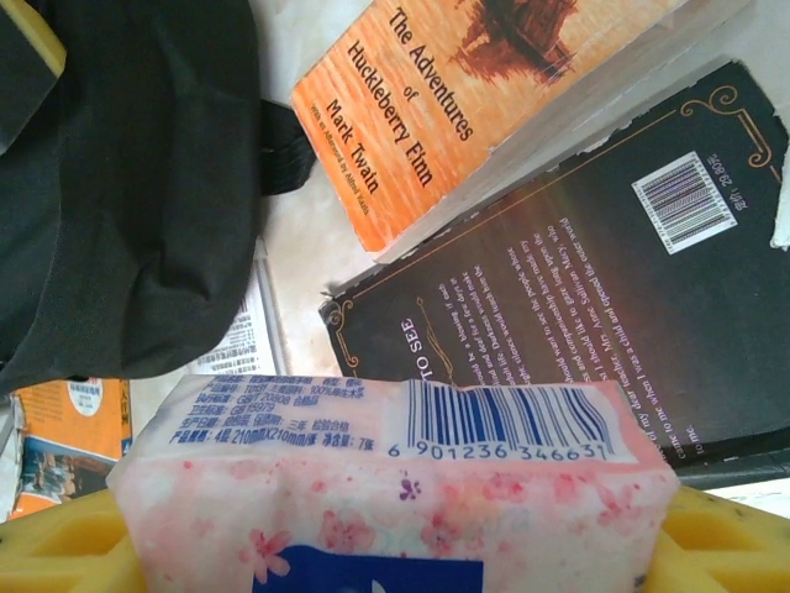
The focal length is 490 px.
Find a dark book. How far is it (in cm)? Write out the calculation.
Position in the image: (630, 268)
Endpoints: (525, 185), (703, 484)
Apparent span = √((703 − 525)² + (484 − 185)²) = 348 px
Real span ≈ 13.0 cm
Distance from the camera = focal length × real span ÷ apparent span = 490 × 13.0 ÷ 348 = 18.3 cm
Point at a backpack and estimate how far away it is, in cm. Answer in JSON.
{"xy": [136, 178], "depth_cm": 21.6}
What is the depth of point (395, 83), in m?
0.218
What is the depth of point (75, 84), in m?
0.190
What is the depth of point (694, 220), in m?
0.174
